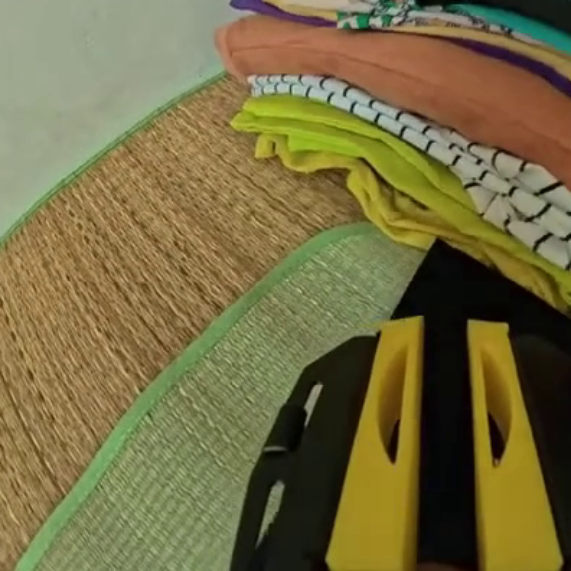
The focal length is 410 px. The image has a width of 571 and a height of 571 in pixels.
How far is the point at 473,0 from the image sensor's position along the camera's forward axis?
210 mm

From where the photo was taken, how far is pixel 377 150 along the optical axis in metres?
0.315

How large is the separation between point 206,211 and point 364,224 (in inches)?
5.96

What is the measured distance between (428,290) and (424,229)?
53 mm

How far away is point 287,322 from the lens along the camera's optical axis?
1.010 feet

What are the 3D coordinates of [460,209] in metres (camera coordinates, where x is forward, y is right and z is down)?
(0.277, 0.124, -0.058)

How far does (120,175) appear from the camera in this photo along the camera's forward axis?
45.3cm

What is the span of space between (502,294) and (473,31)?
194mm

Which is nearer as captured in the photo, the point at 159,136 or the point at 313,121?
the point at 313,121

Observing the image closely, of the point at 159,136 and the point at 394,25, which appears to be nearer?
the point at 394,25

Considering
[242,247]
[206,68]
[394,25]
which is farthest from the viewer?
[206,68]

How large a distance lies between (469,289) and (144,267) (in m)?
0.279

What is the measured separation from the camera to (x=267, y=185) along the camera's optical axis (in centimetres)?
39.7

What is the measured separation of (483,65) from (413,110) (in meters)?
0.068

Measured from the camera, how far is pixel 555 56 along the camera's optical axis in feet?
0.666

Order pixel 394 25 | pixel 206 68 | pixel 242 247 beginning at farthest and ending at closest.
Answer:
pixel 206 68
pixel 242 247
pixel 394 25

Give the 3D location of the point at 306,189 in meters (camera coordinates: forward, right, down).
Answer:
(0.383, 0.016, -0.089)

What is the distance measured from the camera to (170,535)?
0.799ft

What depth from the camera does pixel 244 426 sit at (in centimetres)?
27.2

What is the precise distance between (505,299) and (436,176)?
0.106 meters

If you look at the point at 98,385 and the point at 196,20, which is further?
the point at 196,20

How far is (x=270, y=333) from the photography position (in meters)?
0.305

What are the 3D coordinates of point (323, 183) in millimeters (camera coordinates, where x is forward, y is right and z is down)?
(381, 32, -95)
